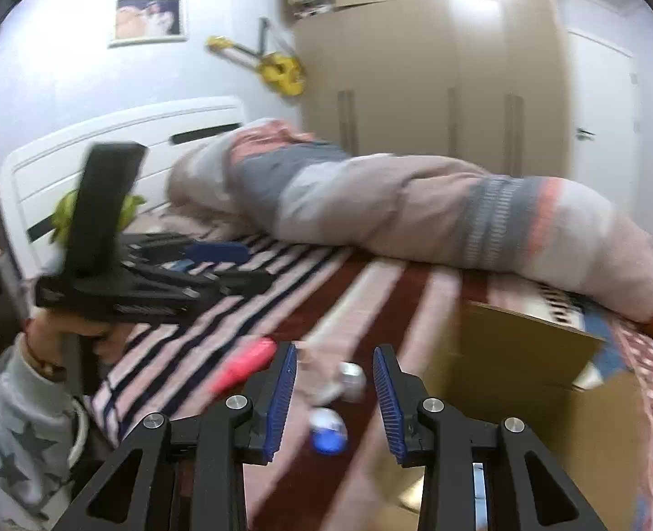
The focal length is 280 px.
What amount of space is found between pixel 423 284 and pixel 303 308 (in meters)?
0.251

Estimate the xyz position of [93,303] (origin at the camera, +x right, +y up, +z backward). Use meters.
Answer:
(-0.132, -0.019, -0.117)

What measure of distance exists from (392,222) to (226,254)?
0.446 metres

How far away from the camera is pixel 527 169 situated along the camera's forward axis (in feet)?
4.985

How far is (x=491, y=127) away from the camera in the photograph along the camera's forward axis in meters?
1.525

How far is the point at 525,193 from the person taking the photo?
1.426 ft

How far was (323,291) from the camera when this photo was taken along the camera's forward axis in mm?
581

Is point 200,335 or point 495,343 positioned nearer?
point 495,343

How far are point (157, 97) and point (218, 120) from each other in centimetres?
40.3

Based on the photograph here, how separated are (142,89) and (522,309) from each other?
5.623ft

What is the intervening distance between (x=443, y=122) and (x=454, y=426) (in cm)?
209.9

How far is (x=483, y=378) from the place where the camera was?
0.227 m

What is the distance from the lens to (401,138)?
1902mm

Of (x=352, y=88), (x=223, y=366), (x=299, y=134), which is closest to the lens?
(x=223, y=366)

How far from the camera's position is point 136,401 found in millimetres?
343

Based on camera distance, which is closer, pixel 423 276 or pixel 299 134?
pixel 423 276

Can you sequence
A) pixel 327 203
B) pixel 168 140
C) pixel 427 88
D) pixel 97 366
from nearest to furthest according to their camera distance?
1. pixel 97 366
2. pixel 327 203
3. pixel 168 140
4. pixel 427 88

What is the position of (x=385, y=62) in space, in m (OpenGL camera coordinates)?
(0.422, 1.505, -1.642)

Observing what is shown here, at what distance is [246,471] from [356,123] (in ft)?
7.344

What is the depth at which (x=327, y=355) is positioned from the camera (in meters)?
0.408

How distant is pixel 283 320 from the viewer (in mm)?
500

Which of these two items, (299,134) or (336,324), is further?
(299,134)

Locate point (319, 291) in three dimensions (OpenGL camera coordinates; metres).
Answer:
(-0.014, -0.054, -0.588)
